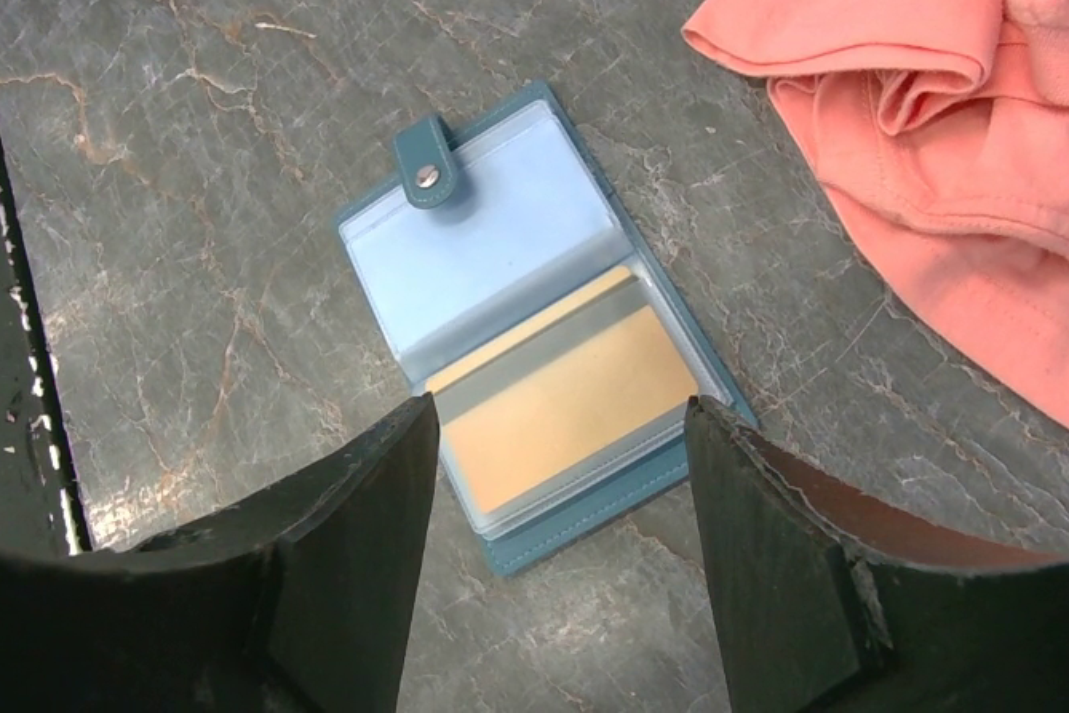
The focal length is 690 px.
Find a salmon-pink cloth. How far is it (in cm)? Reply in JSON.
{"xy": [1010, 82], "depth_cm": 20.1}
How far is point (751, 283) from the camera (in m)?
0.242
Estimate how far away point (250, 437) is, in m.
0.277
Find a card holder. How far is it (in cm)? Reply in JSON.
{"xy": [534, 320], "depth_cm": 24.7}
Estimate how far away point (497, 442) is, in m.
0.241
